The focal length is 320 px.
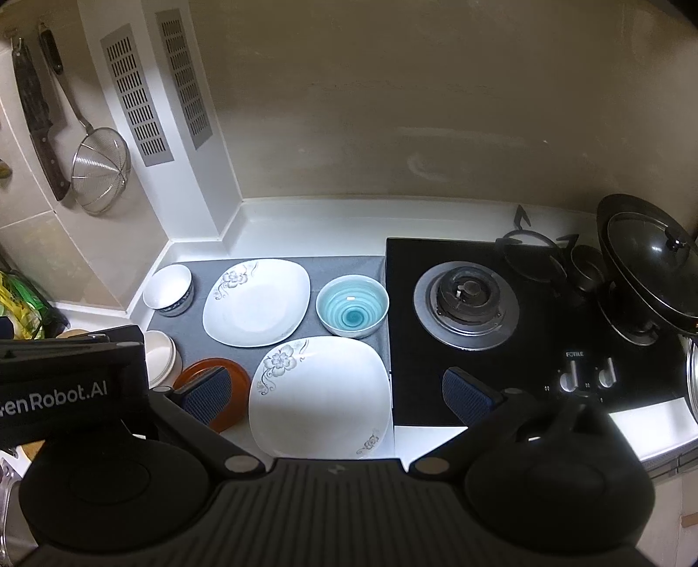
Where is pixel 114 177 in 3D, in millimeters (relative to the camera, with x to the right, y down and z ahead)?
(-398, -207, 448)

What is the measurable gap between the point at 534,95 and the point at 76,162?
852 mm

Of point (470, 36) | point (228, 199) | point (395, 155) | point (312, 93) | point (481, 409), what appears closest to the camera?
point (481, 409)

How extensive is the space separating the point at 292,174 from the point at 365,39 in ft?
1.166

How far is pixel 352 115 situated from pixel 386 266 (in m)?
0.320

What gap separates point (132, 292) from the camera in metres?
0.598

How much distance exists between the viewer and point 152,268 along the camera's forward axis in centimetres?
65.7

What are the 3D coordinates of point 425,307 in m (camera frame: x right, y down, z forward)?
(0.158, 0.024, 0.582)

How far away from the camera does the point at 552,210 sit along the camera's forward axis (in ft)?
2.192

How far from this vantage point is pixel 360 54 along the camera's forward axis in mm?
484

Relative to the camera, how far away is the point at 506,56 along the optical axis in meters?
0.430

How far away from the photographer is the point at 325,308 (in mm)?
571

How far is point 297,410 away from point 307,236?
1.356 ft

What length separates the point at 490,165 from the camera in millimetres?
628

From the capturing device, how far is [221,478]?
54 millimetres

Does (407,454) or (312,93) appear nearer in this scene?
(407,454)

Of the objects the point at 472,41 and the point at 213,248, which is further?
the point at 213,248

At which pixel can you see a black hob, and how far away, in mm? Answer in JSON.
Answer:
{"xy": [502, 323], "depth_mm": 537}
